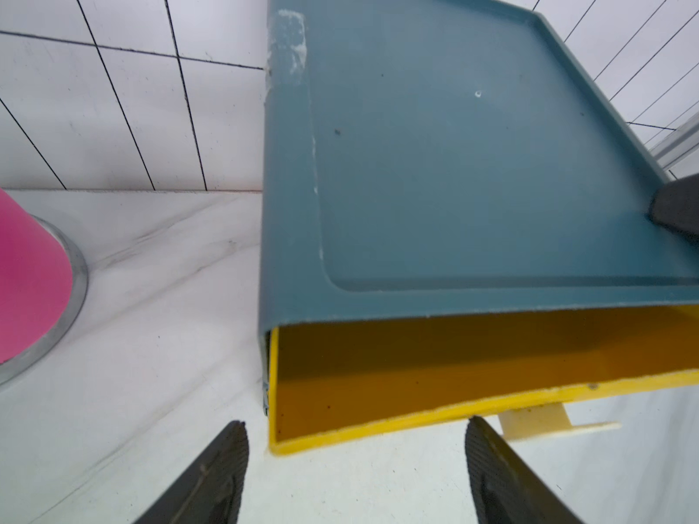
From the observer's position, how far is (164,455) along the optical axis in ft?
0.704

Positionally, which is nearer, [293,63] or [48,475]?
[293,63]

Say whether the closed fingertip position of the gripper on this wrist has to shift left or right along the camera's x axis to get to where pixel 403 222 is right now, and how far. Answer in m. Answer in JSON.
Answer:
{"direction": "right", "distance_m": 0.018}

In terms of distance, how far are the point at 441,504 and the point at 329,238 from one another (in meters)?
0.268

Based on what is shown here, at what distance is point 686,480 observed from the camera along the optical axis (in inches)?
12.65

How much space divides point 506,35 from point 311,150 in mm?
174

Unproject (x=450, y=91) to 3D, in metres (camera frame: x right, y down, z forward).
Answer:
(0.047, -0.075, 0.138)

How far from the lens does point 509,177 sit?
120 millimetres

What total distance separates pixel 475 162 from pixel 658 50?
37.6 centimetres

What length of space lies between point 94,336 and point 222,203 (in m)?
0.162

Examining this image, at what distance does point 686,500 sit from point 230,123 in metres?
0.592

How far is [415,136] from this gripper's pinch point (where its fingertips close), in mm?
103

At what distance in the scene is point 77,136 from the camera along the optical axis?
0.846 feet

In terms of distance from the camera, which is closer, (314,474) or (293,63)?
(293,63)

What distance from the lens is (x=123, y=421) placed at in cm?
21.7

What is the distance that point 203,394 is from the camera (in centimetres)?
23.8

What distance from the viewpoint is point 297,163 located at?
84 millimetres

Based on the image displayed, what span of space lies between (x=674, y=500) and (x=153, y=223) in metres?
0.601

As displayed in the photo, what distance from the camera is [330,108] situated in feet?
0.365

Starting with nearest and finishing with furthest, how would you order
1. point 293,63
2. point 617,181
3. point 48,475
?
point 293,63 < point 617,181 < point 48,475

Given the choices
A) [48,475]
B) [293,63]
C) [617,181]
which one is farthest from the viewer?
[48,475]

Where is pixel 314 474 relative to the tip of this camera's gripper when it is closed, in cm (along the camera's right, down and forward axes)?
(-2.7, 10.8, 13.8)

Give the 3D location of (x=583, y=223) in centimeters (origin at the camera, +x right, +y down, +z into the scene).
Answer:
(9.2, -1.4, 11.7)

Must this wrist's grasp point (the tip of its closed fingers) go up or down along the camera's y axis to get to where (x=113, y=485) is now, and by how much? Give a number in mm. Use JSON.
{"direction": "down", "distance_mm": 94}

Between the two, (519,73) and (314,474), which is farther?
(314,474)

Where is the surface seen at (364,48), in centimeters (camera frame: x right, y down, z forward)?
(0.7, -9.2, 13.6)

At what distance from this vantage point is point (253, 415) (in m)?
0.241
